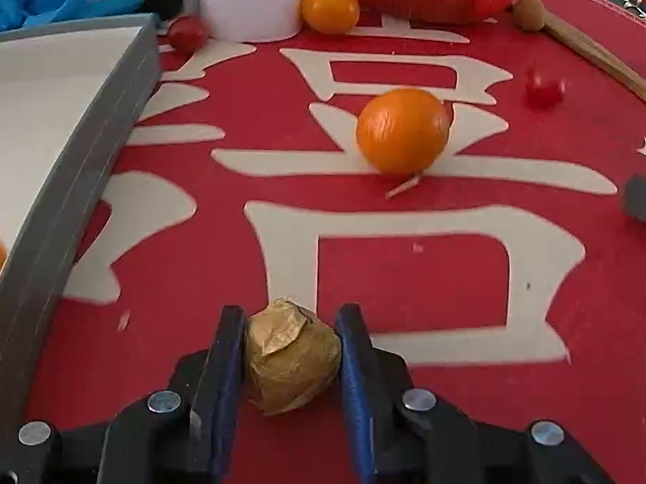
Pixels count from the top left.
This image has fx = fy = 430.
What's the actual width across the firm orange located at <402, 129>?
Around 3.2 cm

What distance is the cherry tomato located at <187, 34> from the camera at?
Around 21.9 cm

